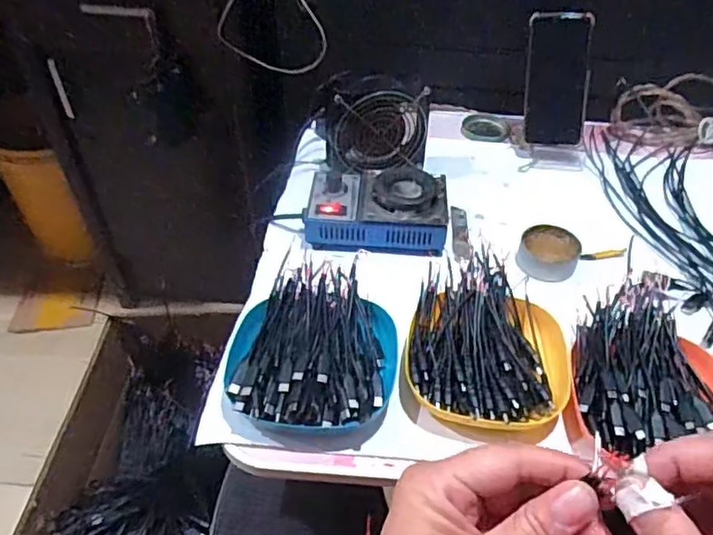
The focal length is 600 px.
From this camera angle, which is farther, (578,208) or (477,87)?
(477,87)

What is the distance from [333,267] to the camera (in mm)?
556

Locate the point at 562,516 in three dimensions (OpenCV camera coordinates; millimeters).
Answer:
(84, 101, 237)

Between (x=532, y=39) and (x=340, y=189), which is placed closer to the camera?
(x=340, y=189)

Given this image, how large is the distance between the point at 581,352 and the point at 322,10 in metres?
0.555

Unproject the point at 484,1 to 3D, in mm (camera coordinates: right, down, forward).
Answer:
(162, -335, 741)

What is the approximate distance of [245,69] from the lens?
0.889 m

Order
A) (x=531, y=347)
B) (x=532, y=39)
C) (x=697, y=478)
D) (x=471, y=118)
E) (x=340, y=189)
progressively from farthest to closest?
(x=471, y=118) > (x=532, y=39) > (x=340, y=189) > (x=531, y=347) > (x=697, y=478)

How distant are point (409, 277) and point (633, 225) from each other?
0.299 metres

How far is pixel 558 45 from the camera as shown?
737mm

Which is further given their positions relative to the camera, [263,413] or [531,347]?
[531,347]

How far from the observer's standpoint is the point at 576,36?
72.9 centimetres

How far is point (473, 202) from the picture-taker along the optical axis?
2.294ft

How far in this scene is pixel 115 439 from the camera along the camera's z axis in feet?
2.981

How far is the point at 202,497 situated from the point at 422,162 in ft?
1.570

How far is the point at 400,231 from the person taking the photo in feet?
2.032

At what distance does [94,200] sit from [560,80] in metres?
0.810

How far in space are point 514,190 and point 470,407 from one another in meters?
0.342

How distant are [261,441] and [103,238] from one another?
80.7cm

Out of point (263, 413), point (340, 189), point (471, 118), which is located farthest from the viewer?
point (471, 118)

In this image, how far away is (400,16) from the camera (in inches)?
29.50

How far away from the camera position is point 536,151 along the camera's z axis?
2.544 ft

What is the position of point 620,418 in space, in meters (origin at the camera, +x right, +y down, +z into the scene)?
(0.203, 0.116, 0.444)
